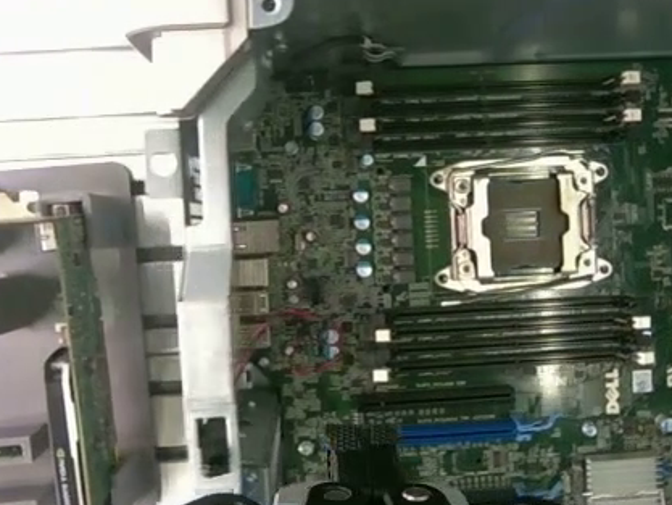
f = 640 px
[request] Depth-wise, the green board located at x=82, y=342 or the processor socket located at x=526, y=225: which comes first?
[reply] green board
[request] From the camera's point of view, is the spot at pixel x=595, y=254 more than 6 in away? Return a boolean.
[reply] True
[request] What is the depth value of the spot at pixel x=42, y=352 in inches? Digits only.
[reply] 14.4
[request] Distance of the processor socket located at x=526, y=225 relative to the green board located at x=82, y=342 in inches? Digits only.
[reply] 9.6
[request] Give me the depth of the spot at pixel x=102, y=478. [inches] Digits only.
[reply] 12.7
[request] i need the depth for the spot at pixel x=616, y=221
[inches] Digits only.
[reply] 14.3
